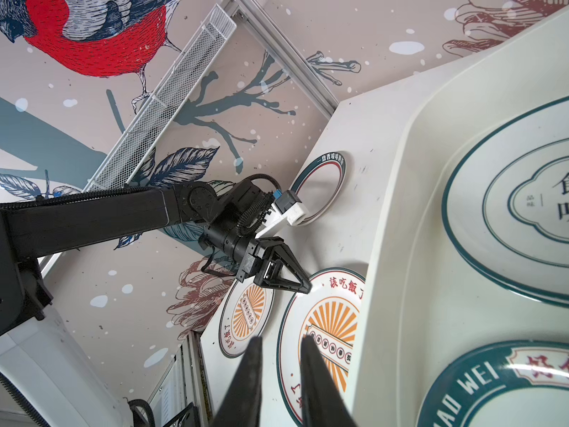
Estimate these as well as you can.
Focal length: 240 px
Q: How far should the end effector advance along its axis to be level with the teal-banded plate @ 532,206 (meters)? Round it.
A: roughly 0.12m
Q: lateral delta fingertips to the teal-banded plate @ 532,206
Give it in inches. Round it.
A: right 9in
